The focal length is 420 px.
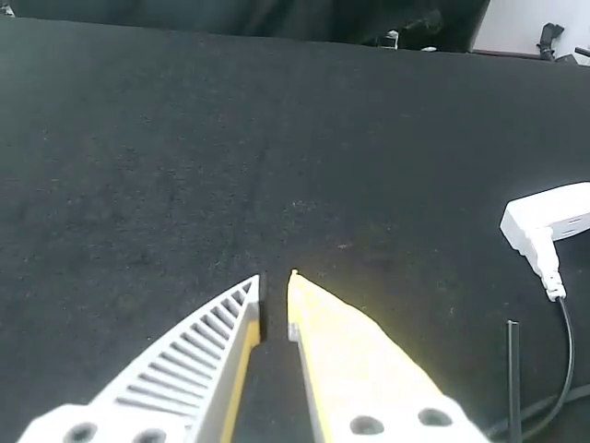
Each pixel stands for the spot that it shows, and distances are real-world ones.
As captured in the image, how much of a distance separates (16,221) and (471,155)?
31.0 centimetres

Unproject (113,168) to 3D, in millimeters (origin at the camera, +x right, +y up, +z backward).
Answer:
(-120, 33, -295)

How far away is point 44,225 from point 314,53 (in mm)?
268

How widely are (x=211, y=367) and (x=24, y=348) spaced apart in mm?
176

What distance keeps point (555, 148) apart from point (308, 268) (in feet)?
0.696

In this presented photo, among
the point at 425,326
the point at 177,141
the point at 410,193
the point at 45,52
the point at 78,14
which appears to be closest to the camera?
the point at 425,326

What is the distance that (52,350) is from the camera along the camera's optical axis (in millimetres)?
214

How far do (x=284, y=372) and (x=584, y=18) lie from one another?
138.7cm

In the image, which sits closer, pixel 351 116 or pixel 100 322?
pixel 100 322

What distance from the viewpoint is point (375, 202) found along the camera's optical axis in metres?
0.276

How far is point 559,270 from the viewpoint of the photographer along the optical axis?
0.799ft

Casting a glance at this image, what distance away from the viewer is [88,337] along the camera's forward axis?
218 millimetres

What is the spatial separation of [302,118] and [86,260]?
186 millimetres

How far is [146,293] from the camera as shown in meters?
0.234

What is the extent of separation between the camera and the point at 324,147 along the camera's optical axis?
0.309 m

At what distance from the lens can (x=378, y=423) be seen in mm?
75

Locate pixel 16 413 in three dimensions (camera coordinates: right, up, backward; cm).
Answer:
(-12.6, -9.3, -19.6)

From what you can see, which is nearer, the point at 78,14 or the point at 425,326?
the point at 425,326

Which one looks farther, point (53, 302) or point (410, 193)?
point (410, 193)

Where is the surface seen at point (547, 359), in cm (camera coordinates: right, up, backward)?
(13.2, -7.2, -21.2)

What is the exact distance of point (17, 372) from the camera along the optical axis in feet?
0.681

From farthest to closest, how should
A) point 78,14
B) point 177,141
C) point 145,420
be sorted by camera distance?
point 78,14
point 177,141
point 145,420

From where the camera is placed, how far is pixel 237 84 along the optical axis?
0.359m
